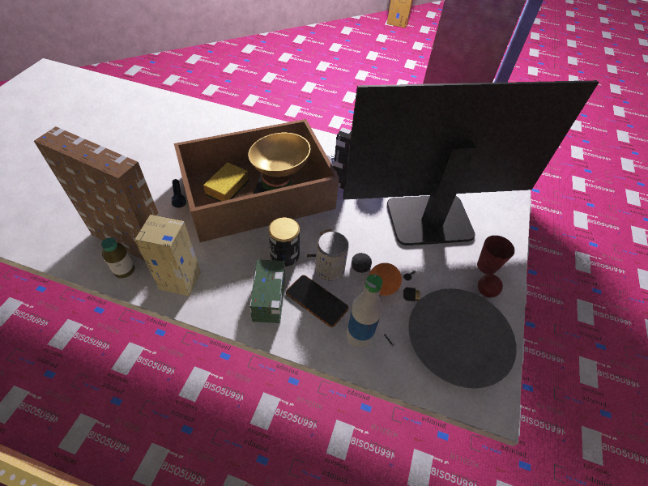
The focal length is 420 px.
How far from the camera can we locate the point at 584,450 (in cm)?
148.3

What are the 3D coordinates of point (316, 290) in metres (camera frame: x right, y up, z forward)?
(-0.018, -0.114, 1.006)

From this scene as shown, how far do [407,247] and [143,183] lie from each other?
657 mm

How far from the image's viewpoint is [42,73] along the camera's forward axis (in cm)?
150.9

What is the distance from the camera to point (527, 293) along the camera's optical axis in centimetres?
187.4

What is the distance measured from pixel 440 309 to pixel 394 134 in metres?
0.421

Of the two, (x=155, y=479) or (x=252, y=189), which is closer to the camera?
(x=252, y=189)

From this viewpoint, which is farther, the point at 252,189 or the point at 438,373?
the point at 252,189

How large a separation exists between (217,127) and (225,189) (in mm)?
336

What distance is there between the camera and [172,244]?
84.1cm

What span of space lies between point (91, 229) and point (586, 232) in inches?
86.16

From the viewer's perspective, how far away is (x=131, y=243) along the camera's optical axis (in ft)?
3.266

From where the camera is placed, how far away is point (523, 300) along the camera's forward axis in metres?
1.028

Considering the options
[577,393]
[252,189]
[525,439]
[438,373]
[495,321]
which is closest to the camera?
[438,373]

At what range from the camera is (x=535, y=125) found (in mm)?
941

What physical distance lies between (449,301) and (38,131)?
4.373 feet

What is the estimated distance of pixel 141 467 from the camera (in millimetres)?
1380

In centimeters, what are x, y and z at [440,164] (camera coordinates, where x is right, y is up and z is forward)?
(27.8, 18.9, 100.0)

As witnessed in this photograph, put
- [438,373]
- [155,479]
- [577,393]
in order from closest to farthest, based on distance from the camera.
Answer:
[438,373]
[155,479]
[577,393]

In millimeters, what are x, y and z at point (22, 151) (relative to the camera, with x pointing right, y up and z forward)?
(-906, 273, 1256)

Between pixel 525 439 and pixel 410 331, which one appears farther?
pixel 525 439

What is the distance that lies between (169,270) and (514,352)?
2.560ft

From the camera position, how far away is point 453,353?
0.930 m
